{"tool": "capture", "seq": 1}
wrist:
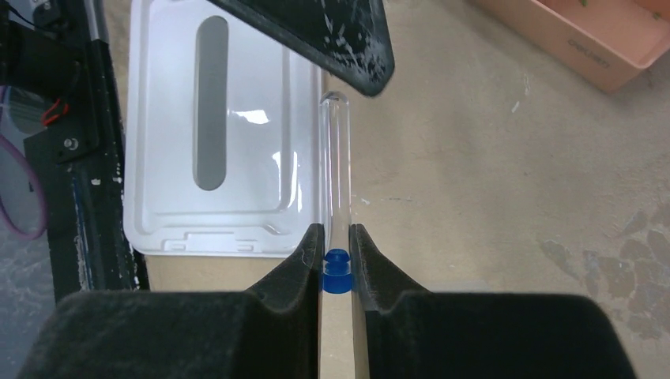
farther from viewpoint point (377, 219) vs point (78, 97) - Point (78, 97).
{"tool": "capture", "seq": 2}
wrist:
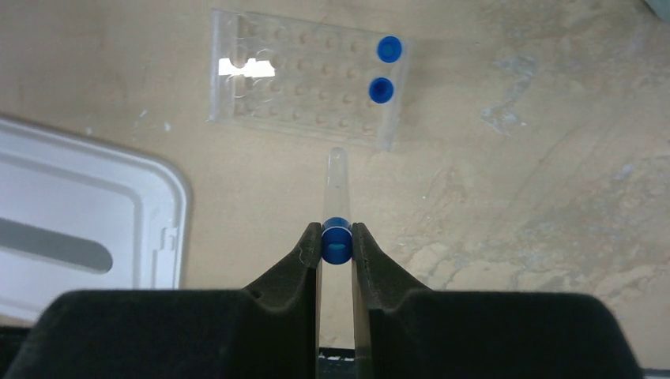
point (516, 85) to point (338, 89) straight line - 13.4 cm.
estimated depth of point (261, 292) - 7.7 cm.
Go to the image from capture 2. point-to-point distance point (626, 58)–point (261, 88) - 27.0 cm.
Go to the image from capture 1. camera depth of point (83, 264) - 36.7 cm.
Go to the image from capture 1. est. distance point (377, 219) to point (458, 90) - 12.5 cm.
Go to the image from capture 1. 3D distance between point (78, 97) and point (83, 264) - 18.4 cm.
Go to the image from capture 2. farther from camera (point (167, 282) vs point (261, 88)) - Point (167, 282).
